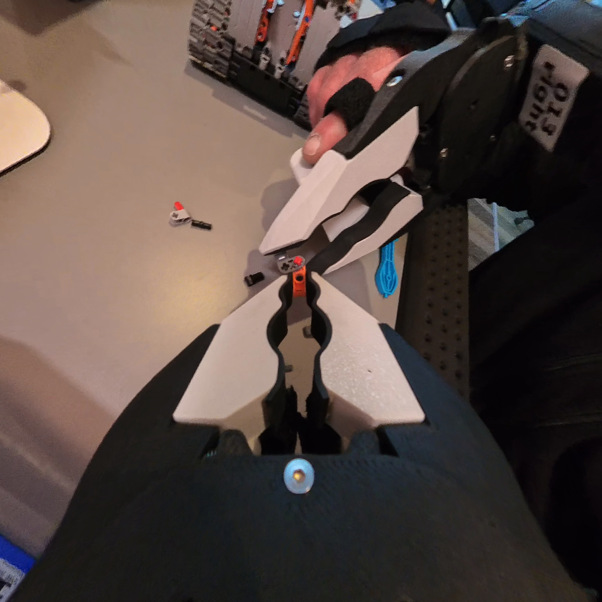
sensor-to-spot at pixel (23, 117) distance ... 17.7 cm.
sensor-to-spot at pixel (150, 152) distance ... 21.5 cm.
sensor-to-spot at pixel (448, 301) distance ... 30.4 cm.
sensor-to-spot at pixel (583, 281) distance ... 24.0 cm.
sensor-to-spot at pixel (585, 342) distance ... 21.9 cm.
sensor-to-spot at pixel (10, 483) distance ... 13.0 cm.
